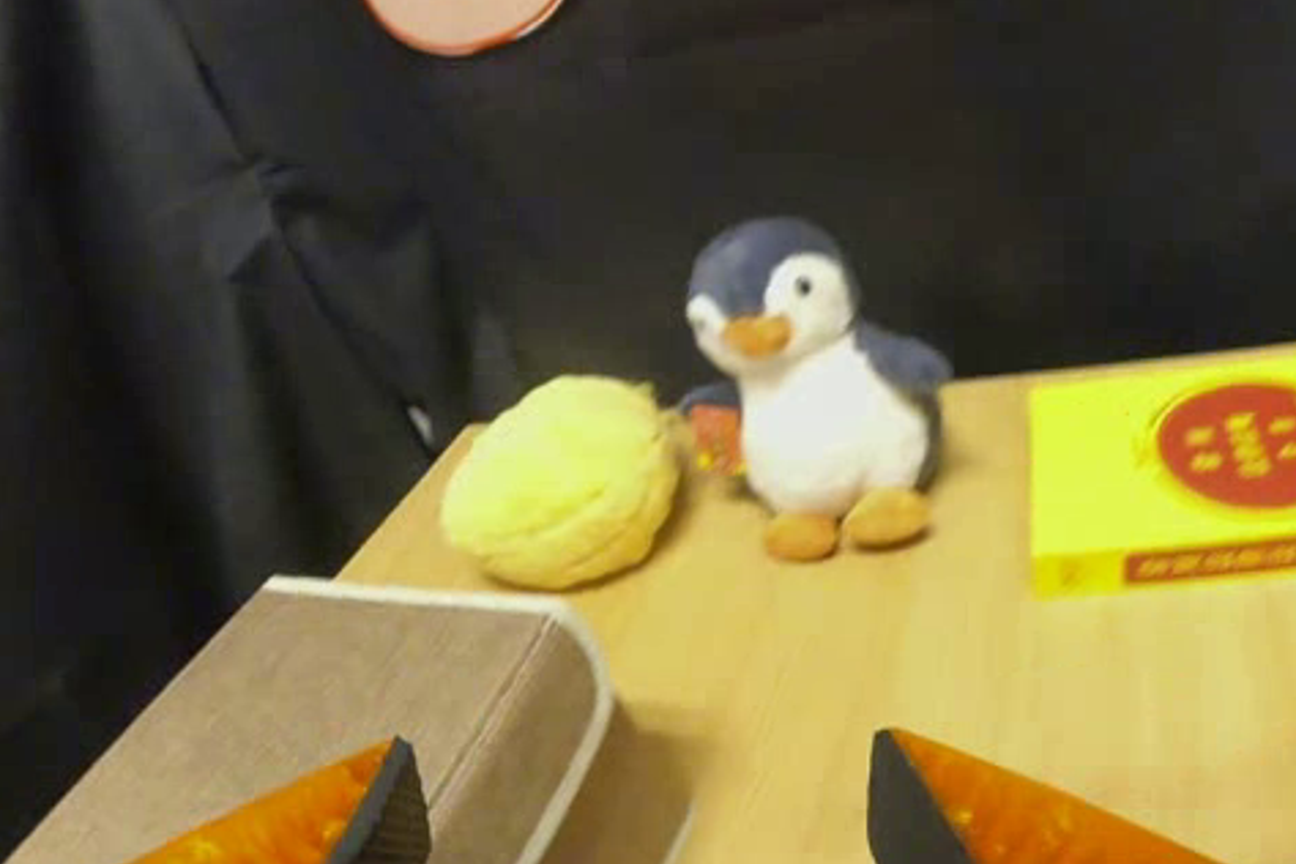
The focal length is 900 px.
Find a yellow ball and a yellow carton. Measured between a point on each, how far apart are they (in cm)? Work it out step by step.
Yellow ball: at (564, 479), depth ≈ 55.5 cm
Yellow carton: at (1248, 466), depth ≈ 41.9 cm
Offset in the image plane ≈ 38.8 cm
Depth offset = 55.5 − 41.9 = 13.6 cm
Total distance = √(offset in the image plane² + depth offset²) = √(38.8² + 13.6²) = 41.1 cm
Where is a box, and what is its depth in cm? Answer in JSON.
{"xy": [378, 712], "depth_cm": 30.3}
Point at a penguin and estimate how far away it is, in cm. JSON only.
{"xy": [810, 389], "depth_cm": 52.5}
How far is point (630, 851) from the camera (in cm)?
34.5
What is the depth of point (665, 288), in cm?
88.7
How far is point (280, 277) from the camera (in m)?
1.024
